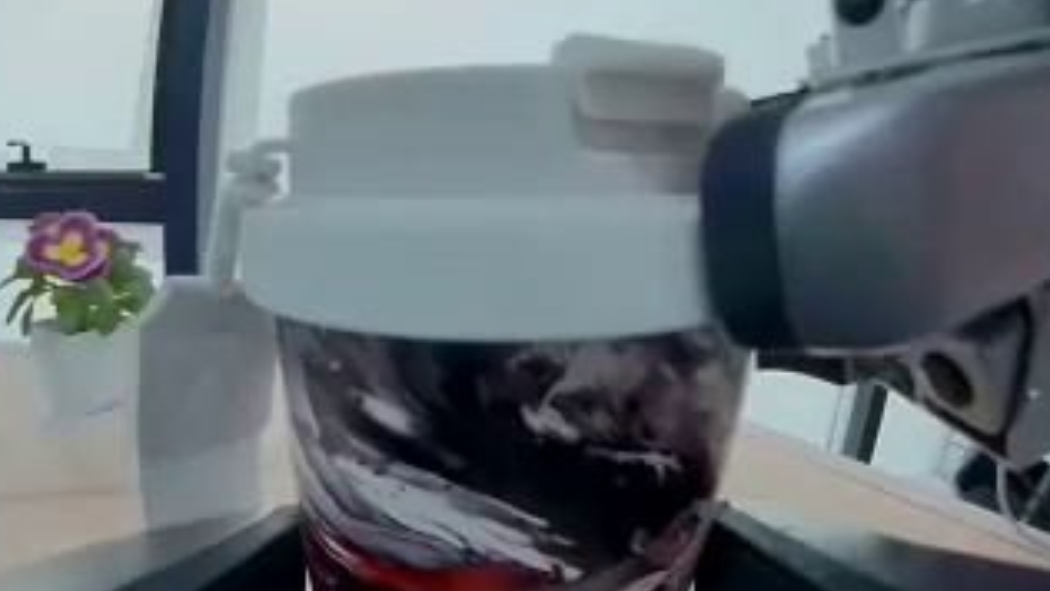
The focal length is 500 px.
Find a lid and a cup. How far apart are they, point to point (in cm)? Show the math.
Lid: pixel (510, 224), depth ≈ 5.6 cm
Cup: pixel (503, 506), depth ≈ 6.5 cm
Gap across the image ≈ 3.8 cm
Depth gap = 6.5 − 5.6 = 0.9 cm
Straight-line distance = √(gap across the image² + depth gap²) = √(3.8² + 0.9²) = 3.9 cm
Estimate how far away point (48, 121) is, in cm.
88.4
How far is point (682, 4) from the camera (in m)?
1.015
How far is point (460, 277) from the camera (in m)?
0.058
